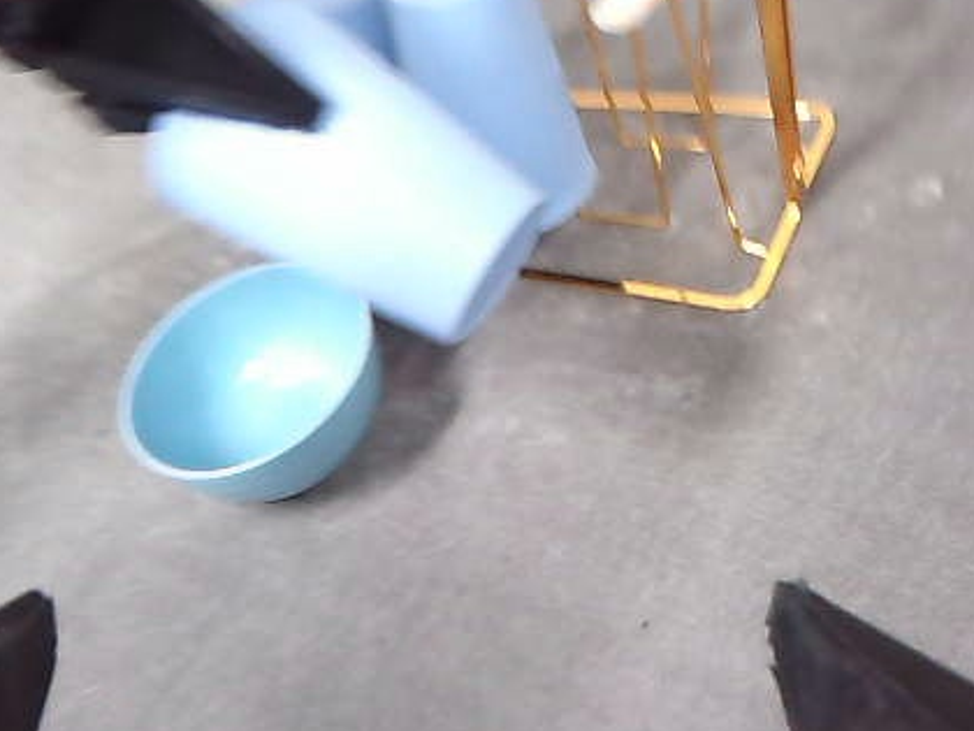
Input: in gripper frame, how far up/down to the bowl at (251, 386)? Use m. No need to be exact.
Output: 0.12 down
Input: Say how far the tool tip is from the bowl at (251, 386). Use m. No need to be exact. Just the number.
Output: 0.39
